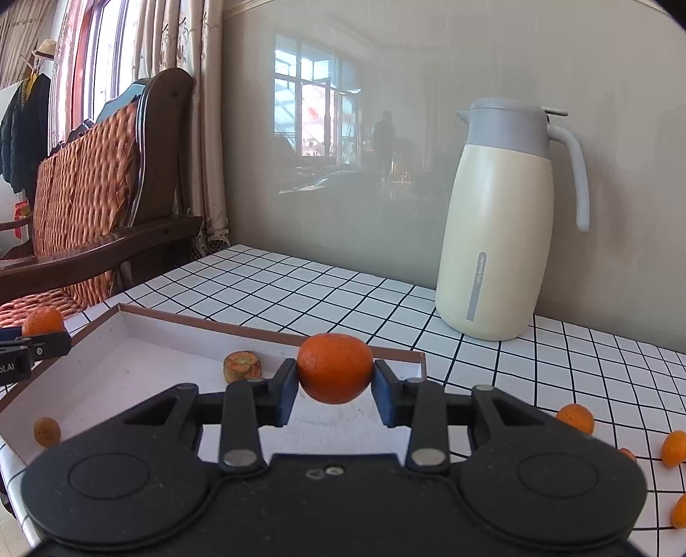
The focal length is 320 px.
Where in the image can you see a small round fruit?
(46,431)

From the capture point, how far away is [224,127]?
61.2cm

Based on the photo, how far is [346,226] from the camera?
55.1 cm

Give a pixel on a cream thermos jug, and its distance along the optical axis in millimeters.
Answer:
[502,223], 291 millimeters

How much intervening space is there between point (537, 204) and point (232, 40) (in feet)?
2.226

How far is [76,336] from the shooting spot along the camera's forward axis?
0.808ft

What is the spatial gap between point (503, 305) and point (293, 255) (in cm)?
42.4

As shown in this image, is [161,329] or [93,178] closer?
[161,329]

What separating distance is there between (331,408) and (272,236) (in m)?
0.465

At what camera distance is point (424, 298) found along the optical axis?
0.442 metres

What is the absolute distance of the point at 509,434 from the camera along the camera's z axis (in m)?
0.060

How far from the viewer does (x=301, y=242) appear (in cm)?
61.3

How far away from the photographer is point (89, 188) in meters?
0.621

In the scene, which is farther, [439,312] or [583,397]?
[439,312]

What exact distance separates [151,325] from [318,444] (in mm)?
217

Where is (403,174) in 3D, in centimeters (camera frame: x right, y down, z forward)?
(10.6, -18.3, 46.6)

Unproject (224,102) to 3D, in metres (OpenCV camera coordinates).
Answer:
(-0.244, -0.419, 0.585)

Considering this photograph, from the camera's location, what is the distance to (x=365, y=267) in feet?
1.831
